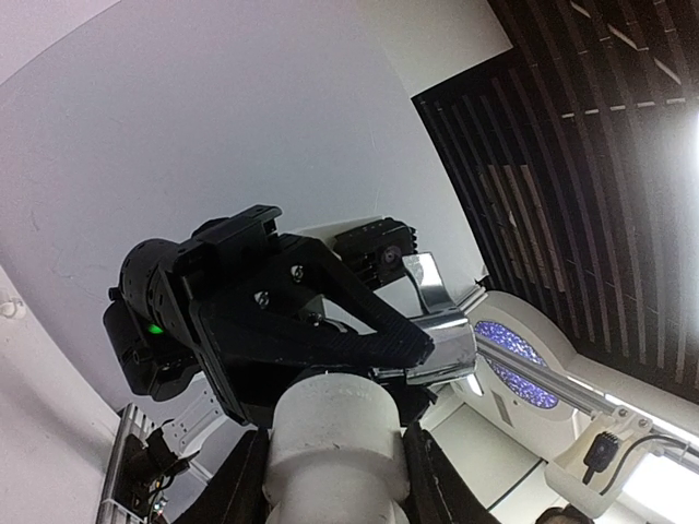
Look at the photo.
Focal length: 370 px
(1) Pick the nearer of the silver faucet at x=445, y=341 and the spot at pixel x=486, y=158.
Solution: silver faucet at x=445, y=341
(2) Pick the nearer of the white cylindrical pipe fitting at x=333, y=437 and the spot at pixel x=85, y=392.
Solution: white cylindrical pipe fitting at x=333, y=437
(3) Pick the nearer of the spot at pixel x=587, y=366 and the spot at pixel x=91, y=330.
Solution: spot at pixel x=91, y=330
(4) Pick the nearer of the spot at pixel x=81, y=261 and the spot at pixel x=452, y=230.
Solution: spot at pixel x=81, y=261
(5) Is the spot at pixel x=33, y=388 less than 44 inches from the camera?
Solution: yes
